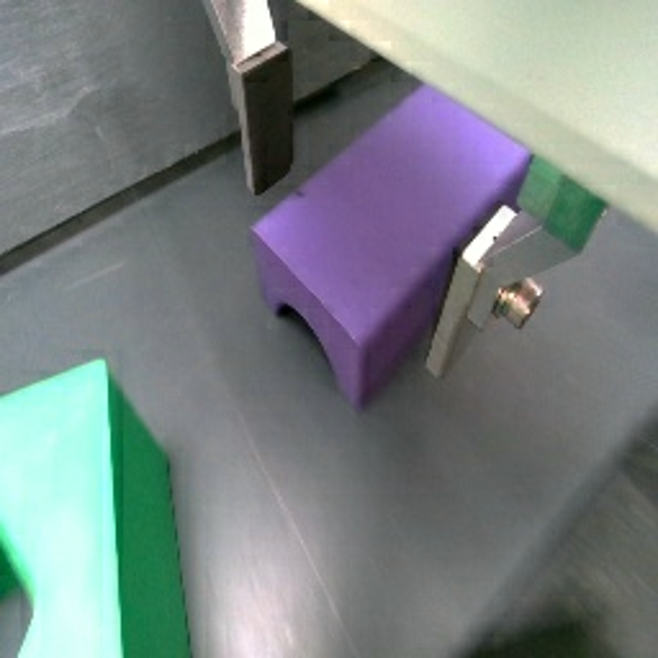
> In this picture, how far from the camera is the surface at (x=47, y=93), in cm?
18.8 cm
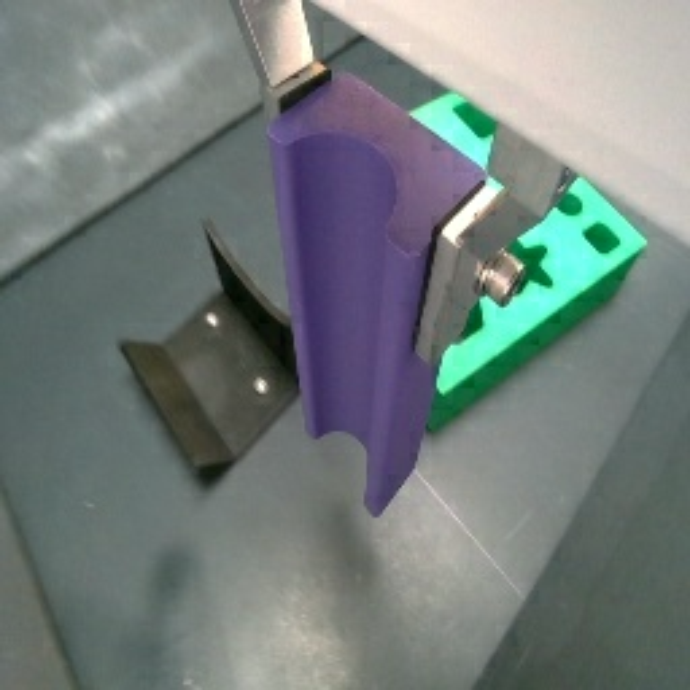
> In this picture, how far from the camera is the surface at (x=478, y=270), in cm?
11.1 cm
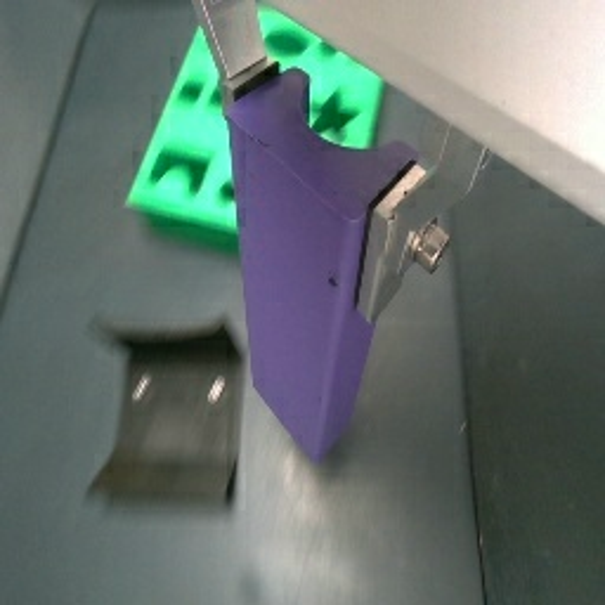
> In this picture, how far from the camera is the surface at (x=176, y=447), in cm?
33.9 cm
